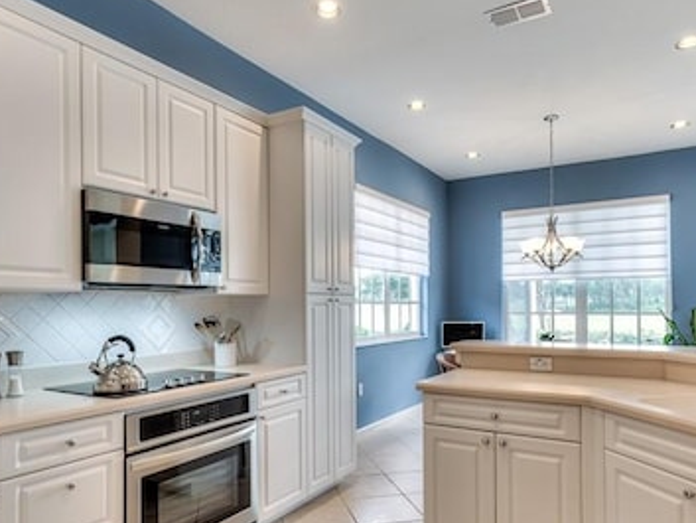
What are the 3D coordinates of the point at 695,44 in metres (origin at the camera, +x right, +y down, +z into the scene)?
(2.24, -1.38, 3.48)

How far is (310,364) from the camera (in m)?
3.25

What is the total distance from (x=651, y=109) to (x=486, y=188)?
2374mm

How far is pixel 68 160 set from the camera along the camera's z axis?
7.49 feet

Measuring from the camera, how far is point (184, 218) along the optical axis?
2773 mm

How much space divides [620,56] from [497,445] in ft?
9.38

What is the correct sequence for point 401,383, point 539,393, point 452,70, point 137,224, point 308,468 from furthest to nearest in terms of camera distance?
point 401,383 > point 452,70 > point 308,468 > point 137,224 > point 539,393

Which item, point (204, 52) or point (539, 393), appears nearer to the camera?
point (539, 393)

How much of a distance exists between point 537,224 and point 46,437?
584 cm

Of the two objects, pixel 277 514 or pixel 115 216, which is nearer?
pixel 115 216

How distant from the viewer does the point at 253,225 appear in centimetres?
334

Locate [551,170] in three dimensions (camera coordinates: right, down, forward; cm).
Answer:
(246, -107, 639)

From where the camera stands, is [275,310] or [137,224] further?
[275,310]

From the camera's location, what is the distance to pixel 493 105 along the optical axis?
4504 millimetres

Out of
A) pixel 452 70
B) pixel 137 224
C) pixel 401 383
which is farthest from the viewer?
pixel 401 383

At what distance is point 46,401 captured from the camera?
206 cm

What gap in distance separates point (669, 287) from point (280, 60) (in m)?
4.82

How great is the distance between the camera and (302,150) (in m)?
3.36

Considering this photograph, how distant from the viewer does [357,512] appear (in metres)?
3.13

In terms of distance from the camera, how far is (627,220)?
19.6ft

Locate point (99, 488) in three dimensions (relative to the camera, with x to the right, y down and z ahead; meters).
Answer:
(-0.97, 0.89, 1.96)

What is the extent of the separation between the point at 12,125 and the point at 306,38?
189cm

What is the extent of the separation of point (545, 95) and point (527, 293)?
2.88 m
